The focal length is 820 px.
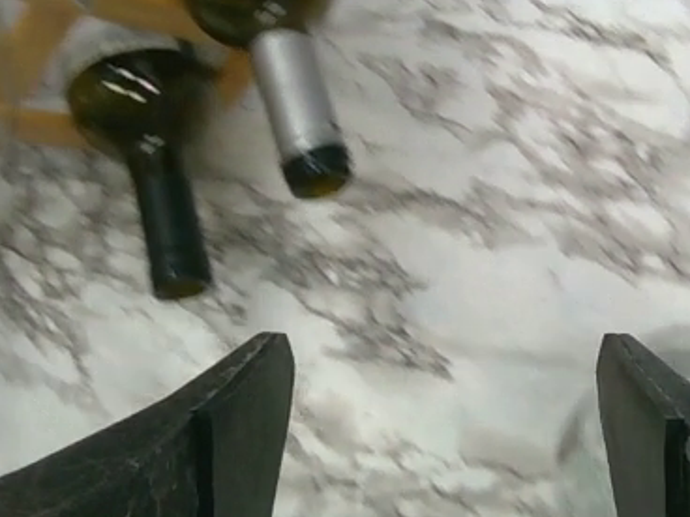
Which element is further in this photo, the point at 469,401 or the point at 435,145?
the point at 435,145

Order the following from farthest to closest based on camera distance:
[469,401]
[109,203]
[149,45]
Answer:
[109,203] > [469,401] > [149,45]

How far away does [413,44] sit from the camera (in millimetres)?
533

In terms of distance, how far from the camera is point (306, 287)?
483mm

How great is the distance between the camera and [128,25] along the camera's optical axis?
0.414 metres

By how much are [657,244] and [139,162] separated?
11.46 inches

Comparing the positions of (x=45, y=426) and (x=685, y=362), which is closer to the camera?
(x=685, y=362)

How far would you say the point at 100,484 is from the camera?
3.39 inches

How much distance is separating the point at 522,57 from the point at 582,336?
0.191 m

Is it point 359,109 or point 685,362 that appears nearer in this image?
point 685,362

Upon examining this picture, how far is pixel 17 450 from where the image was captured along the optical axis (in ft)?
1.545

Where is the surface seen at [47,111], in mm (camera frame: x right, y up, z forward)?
(-152, 77, 452)

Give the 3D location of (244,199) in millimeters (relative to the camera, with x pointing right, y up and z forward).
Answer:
(-58, 36, 508)

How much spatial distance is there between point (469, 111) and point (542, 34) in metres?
0.077

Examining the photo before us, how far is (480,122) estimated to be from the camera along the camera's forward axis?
0.507 metres

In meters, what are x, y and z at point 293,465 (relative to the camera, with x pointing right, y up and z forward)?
(-0.026, -0.111, 0.447)

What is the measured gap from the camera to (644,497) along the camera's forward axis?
10.7 centimetres

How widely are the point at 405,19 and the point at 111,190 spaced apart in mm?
216

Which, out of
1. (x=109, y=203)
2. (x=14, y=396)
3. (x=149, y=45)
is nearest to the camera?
(x=149, y=45)

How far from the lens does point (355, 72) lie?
0.531 m

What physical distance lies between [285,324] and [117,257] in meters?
0.110

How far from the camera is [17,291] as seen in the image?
50.4 cm

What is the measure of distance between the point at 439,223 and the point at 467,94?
3.62 inches
